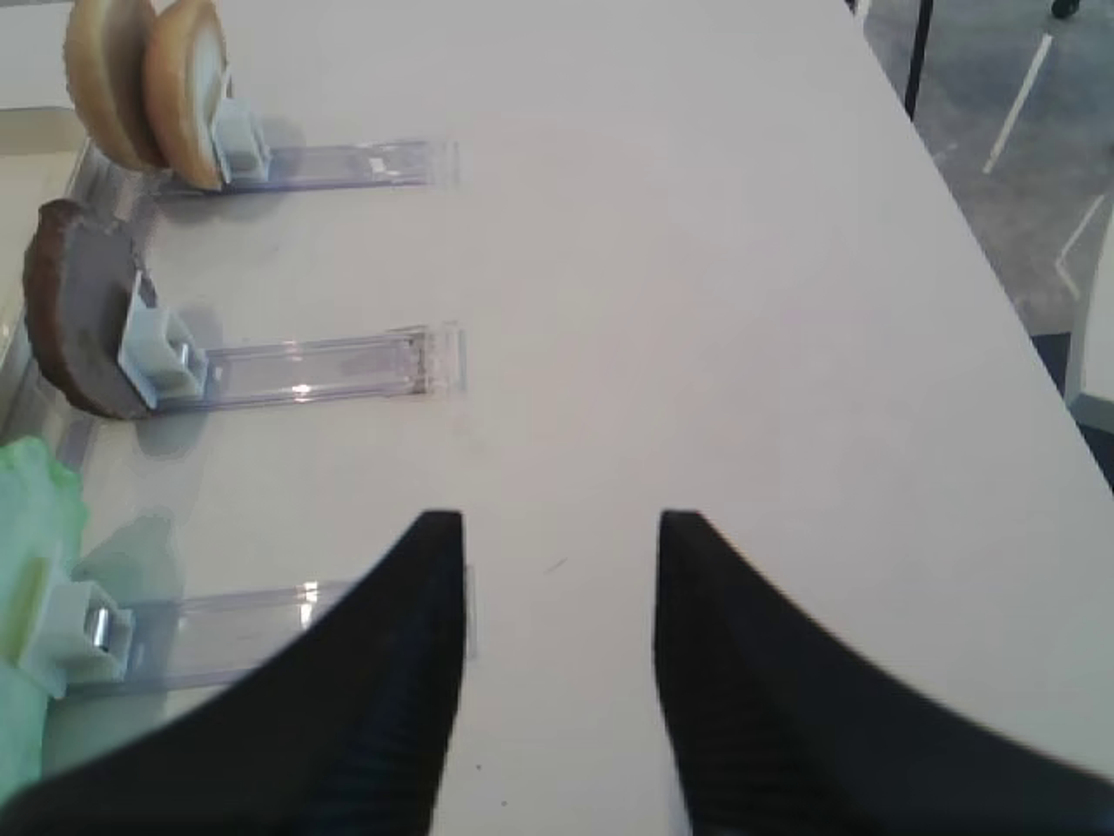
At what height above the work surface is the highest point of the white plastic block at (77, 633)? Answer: Approx. 43 mm.
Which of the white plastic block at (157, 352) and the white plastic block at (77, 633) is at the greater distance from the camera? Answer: The white plastic block at (157, 352).
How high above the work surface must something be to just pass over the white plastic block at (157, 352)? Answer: Approx. 43 mm.
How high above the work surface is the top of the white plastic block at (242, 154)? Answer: Approx. 44 mm.
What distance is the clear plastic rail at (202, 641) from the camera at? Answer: Approx. 323 mm.
